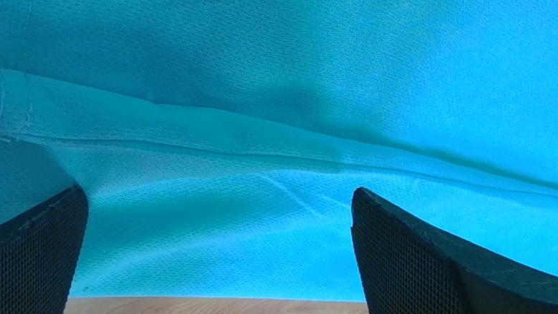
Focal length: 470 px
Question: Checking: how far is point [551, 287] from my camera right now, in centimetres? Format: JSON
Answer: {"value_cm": 7.9}

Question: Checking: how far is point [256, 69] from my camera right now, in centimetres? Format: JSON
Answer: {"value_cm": 13.5}

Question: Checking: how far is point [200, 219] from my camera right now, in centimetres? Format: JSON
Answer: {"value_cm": 16.4}

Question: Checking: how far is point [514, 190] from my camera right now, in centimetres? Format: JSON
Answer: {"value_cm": 23.9}

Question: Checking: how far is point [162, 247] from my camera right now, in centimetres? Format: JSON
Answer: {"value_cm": 16.5}

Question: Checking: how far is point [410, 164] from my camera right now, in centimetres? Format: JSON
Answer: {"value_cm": 19.2}

